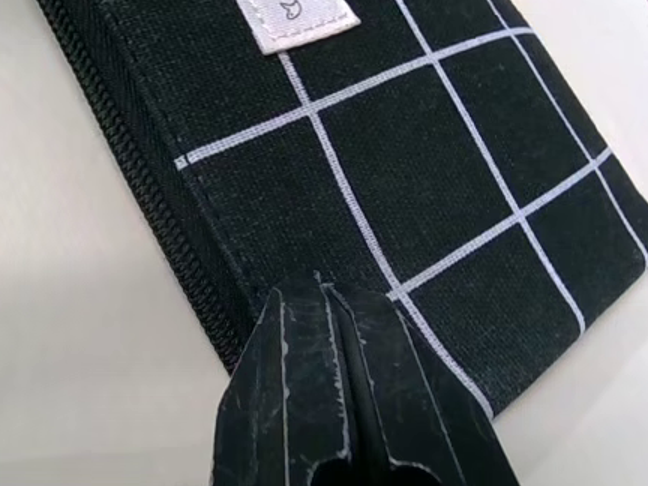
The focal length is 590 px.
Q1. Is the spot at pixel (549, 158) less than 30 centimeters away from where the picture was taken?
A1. yes

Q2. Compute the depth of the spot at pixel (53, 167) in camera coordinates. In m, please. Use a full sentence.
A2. From the lens, the spot at pixel (53, 167) is about 0.105 meters away.

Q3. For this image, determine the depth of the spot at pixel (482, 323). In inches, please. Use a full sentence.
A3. Measured from the camera, the spot at pixel (482, 323) is 5.0 inches away.

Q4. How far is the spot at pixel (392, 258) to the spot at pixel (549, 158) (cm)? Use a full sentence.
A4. A straight line from the spot at pixel (392, 258) to the spot at pixel (549, 158) would be 6.1 centimeters long.

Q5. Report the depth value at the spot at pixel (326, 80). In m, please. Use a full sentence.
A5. The range from the camera to the spot at pixel (326, 80) is 0.122 meters.

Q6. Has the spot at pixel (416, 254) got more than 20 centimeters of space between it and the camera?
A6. no

